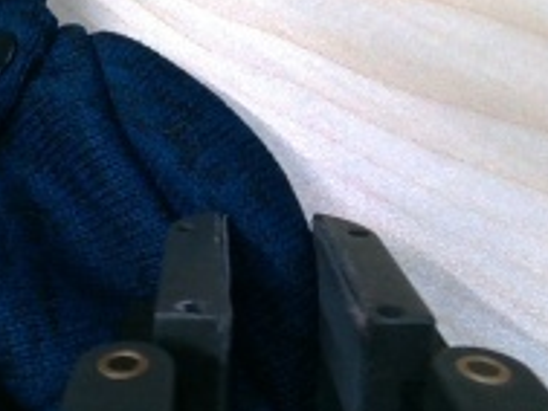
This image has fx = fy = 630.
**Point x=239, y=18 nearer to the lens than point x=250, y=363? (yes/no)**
No

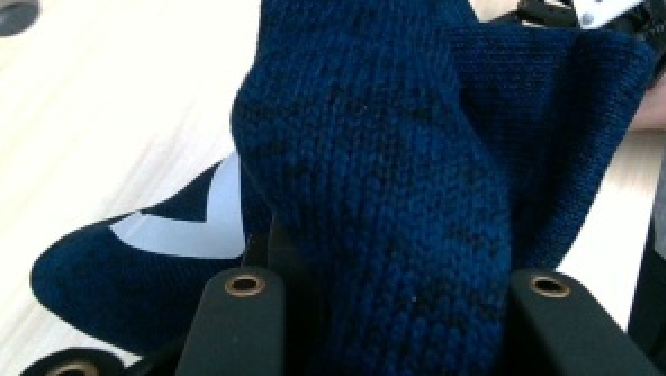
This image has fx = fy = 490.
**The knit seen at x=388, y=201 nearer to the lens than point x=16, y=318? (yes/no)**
Yes

